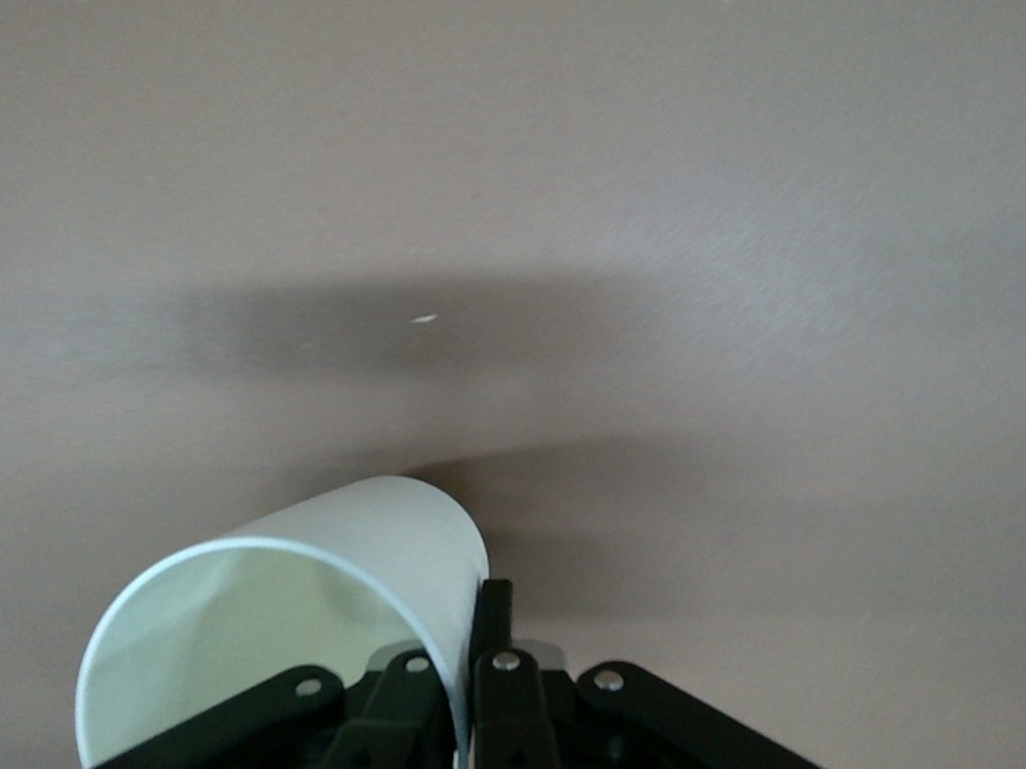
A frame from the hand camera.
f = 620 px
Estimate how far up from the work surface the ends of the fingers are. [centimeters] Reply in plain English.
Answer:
The fingertips are 3.6 cm off the work surface.
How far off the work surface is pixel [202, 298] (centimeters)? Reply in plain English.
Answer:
Pixel [202, 298] is 0.0 cm above the work surface.
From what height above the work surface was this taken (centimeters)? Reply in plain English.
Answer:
The camera is 19.0 cm above the work surface.
